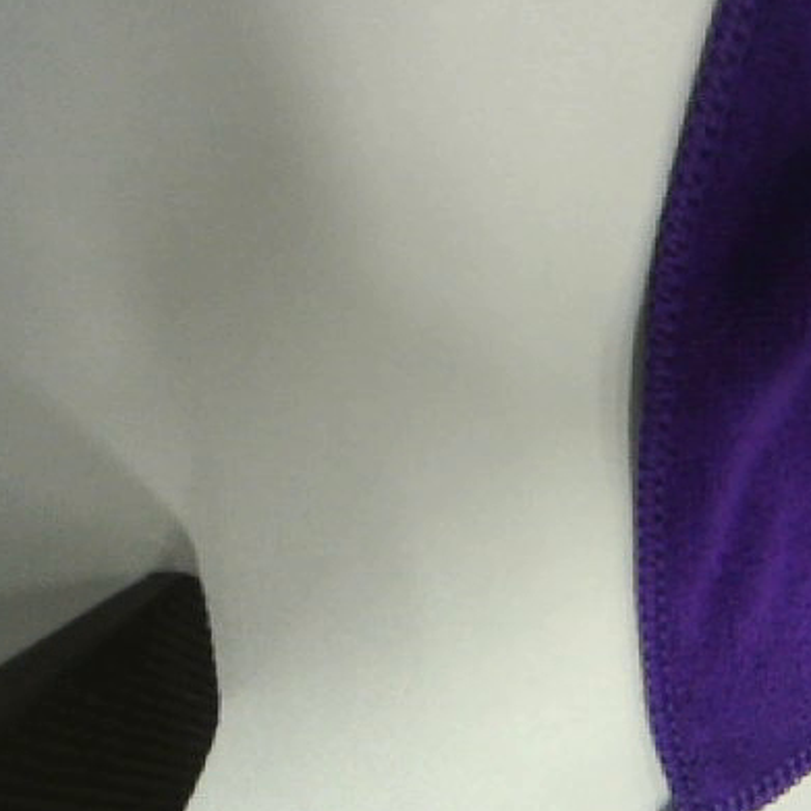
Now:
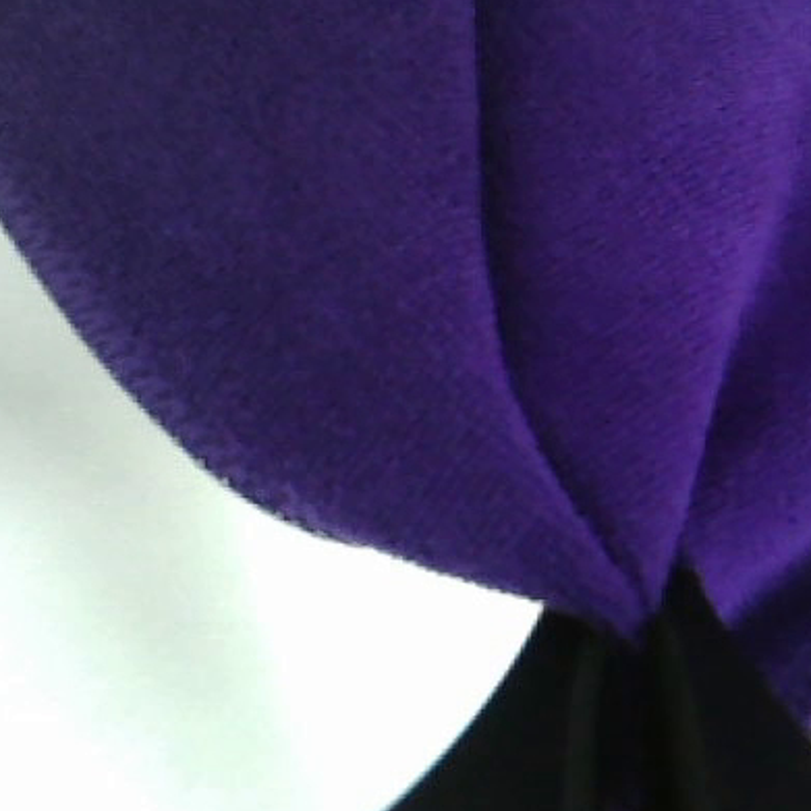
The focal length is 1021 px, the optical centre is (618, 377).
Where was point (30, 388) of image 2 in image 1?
[493, 425]
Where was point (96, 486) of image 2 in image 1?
[505, 560]
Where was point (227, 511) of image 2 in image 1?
[613, 617]
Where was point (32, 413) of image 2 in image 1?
[481, 456]
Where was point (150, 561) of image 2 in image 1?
[518, 663]
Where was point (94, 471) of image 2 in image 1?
[511, 542]
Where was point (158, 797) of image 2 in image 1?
out of view
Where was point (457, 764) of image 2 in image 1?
on the gripper
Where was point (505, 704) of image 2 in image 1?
on the gripper
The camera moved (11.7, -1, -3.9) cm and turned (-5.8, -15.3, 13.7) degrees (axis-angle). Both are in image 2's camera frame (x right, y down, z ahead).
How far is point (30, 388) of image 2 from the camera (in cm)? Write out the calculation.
In image 1: (493, 425)
Lens distortion: small
With the camera's turn undone = (493, 425) rotated by (5.8, 15.3, -13.7) degrees = (768, 318)
Parallax in x = 768 - 30 = 738 px
Pixels from centre = 768 - 618 = 150 px
Depth = (focal length * move right - pixels from centre * move ahead) / parallax = (1021 * 11.7 - 150 * (-3.9)) / 738 = (11945.7 - (-585)) / 738 = 12530.7 / 738 = 17.0 cm
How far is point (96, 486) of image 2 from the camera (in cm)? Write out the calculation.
In image 1: (505, 560)
Lens distortion: small
With the camera's turn undone = (505, 560) rotated by (5.8, 15.3, -13.7) degrees = (811, 445)
Parallax in x = 811 - 96 = 715 px
Pixels from centre = 811 - 618 = 193 px
Depth = (focal length * move right - pixels from centre * move ahead) / parallax = (1021 * 11.7 - 193 * (-3.9)) / 715 = (11945.7 - (-752.7)) / 715 = 12698.4 / 715 = 17.8 cm
